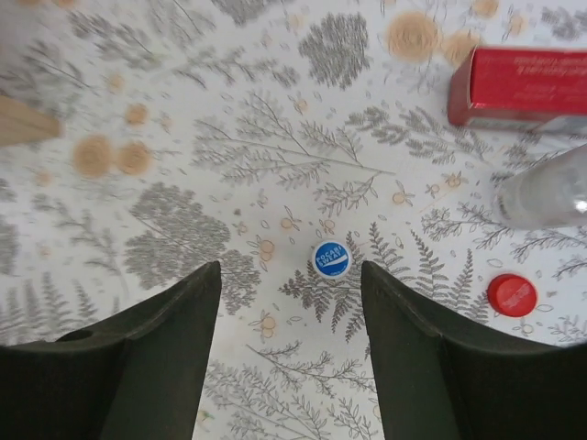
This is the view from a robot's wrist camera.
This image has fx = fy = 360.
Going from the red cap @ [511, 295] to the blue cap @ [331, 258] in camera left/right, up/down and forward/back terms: 12.2 cm to the left, 2.4 cm up and 1.7 cm forward.
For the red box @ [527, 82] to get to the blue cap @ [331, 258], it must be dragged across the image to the left.
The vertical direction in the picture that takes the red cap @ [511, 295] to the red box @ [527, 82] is up.
